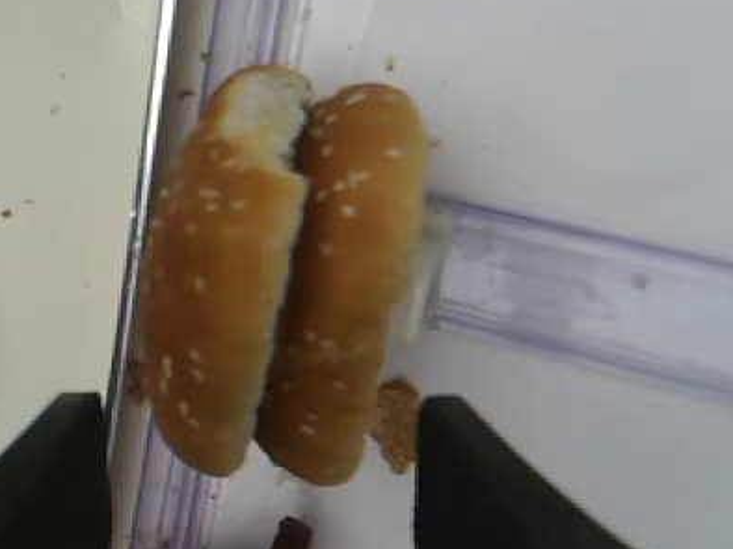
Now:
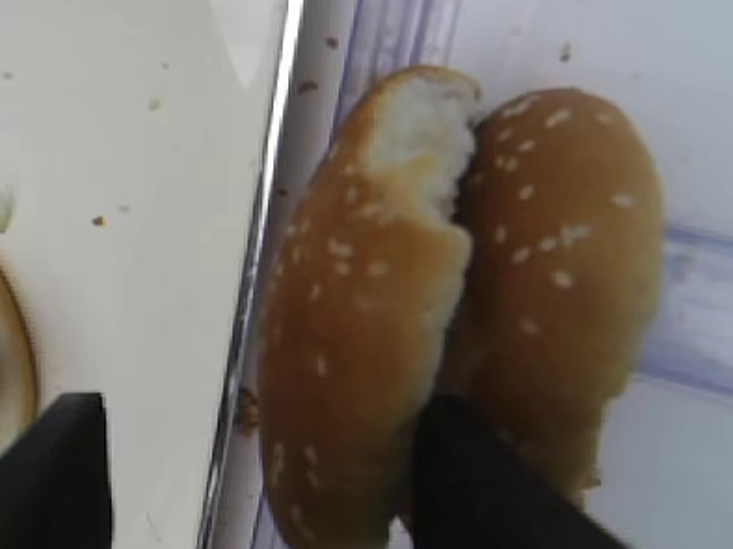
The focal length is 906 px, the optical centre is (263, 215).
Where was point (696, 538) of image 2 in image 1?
hidden
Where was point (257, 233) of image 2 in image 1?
[139, 212]
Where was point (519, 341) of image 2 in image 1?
[319, 261]
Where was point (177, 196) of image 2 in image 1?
[75, 189]
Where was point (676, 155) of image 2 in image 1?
[478, 145]
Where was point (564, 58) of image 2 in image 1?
[389, 68]
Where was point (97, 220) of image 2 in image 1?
[5, 212]
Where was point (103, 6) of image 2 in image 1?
[10, 25]
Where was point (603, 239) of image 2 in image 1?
[378, 181]
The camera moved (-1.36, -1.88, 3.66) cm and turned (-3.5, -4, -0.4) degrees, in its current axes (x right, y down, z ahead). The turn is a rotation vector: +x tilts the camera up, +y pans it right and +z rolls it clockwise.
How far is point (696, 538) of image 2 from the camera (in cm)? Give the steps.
Same point in image 1: hidden, so can't triangulate
Estimated depth ≈ 20.3 cm
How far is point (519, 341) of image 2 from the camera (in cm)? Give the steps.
Same point in image 1: (319, 261)
Lens distortion: small
With the camera's turn undone = (319, 261) rotated by (3.5, 4, 0.4) degrees = (383, 206)
Shift in x = 383 − 519 = -136 px
Pixels from centre = 383 − 263 = 120 px
Depth = (focal length × move right − pixels from centre × move ahead) ÷ shift = (906 × (-1.36) − 120 × 3.66) ÷ (-136) = (-1232.16 − 439.2) ÷ (-136) = -1671.36 ÷ (-136) = 12.3 cm
